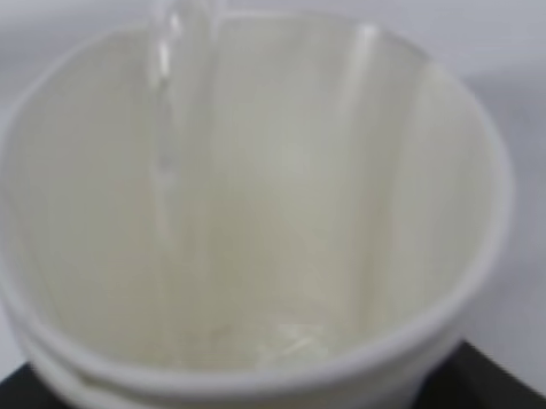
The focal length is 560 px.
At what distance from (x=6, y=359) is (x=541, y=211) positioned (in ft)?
0.800

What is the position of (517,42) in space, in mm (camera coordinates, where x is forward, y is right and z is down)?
(383, 163, -107)

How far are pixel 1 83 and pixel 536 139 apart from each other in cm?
32.2

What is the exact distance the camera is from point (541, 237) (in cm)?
26.1

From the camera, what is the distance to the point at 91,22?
0.419m

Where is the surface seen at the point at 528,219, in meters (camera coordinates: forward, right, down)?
(0.269, 0.120, 0.007)

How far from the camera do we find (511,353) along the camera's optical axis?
0.714 ft

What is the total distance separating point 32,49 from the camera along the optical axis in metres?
0.390

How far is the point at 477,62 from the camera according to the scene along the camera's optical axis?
0.367m

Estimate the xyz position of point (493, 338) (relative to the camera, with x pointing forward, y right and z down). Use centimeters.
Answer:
(22.2, 8.6, 5.2)

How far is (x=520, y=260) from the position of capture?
9.85 inches

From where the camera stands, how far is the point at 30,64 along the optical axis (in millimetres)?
375

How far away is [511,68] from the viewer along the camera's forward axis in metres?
0.362

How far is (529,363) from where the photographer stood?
21.5cm
